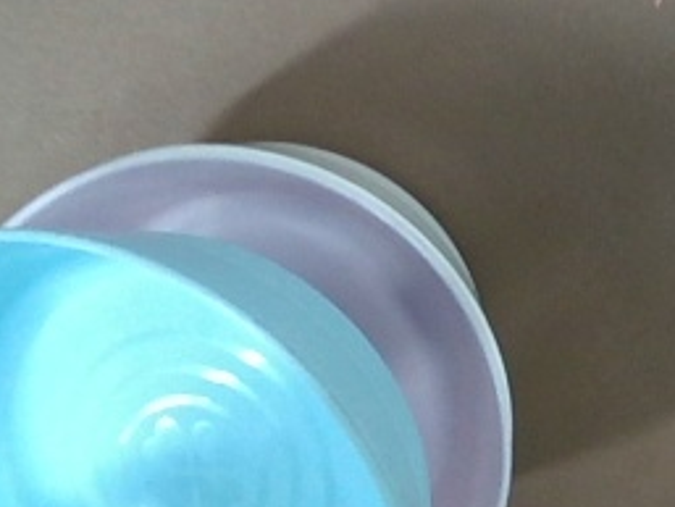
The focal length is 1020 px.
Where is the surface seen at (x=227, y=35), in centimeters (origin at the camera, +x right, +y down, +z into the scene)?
(-2.5, -5.0, 23.9)

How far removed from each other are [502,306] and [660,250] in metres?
0.04

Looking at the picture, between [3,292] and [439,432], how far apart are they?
0.09m

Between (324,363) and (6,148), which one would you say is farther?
(6,148)

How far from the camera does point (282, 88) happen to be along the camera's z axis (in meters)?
0.24

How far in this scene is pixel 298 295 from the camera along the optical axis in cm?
16.8

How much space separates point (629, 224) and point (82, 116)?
13.3 centimetres

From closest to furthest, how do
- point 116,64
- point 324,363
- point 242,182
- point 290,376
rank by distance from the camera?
1. point 324,363
2. point 290,376
3. point 242,182
4. point 116,64

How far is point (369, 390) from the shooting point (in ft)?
0.53

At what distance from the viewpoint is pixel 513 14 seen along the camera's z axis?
0.723 ft

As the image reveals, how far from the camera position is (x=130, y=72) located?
0.25 m

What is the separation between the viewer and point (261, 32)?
23.6 cm

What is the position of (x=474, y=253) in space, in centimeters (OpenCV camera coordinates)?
(3.3, 0.0, 24.0)

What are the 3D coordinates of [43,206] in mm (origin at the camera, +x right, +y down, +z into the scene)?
(-60, -10, 220)

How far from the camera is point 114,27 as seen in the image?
245mm

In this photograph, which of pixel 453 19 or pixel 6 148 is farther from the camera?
pixel 6 148

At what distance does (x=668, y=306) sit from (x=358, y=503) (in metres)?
0.09

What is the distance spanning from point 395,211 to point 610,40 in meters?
0.06

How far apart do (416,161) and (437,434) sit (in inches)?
2.47

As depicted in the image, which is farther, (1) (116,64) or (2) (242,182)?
(1) (116,64)

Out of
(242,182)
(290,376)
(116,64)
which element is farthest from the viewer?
(116,64)

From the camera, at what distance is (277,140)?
0.797 feet

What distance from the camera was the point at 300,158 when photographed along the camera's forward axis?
228 millimetres
